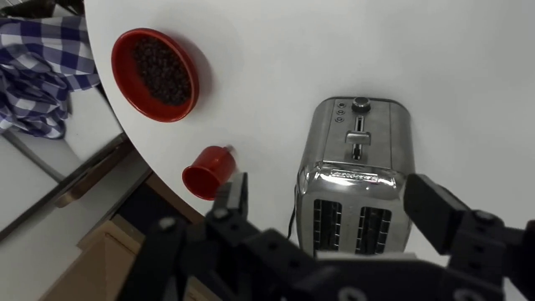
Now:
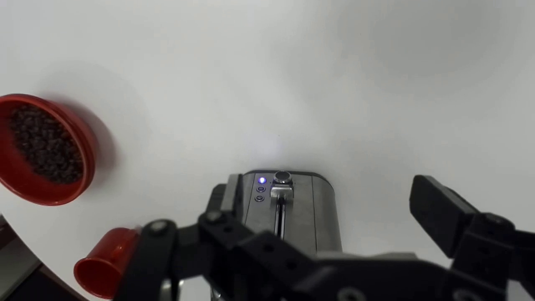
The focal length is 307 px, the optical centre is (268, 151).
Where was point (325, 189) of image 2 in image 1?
[401, 113]
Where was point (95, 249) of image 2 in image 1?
[198, 160]
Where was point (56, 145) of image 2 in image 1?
[169, 72]
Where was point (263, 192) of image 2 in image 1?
[342, 114]
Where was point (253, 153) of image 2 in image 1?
[333, 80]
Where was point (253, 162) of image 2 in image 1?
[333, 90]
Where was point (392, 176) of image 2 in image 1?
[473, 104]
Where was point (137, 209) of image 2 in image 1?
[229, 130]
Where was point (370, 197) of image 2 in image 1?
[446, 124]
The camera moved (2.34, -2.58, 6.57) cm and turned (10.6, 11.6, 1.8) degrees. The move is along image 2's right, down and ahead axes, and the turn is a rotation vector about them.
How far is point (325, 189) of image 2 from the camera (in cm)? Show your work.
Same point in image 1: (401, 113)
Lens distortion: small
Corrected for the turn = (401, 113) rotated by (-10.6, -11.6, -1.8) degrees = (331, 168)
Shift in y = 168 − 189 = -21 px
Pixels from centre = 168 − 151 = 17 px
Depth = (focal length × move down − pixels from centre × move ahead) ÷ shift = (307 × (-2.58) − 17 × 6.57) ÷ (-21) = (-792.06 − 111.69) ÷ (-21) = -903.75 ÷ (-21) = 43.0 cm
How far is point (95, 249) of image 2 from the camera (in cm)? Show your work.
Same point in image 1: (198, 160)
Lens distortion: small
Corrected for the turn = (198, 160) rotated by (-10.6, -11.6, -1.8) degrees = (127, 224)
Shift in x = 127 − 95 = 32 px
Pixels from centre = 127 − 268 = -141 px
Depth = (focal length × move right − pixels from centre × move ahead) ÷ shift = (307 × 2.34 − (-141) × 6.57) ÷ 32 = (718.38 − (-926.37)) ÷ 32 = 1644.75 ÷ 32 = 51.4 cm
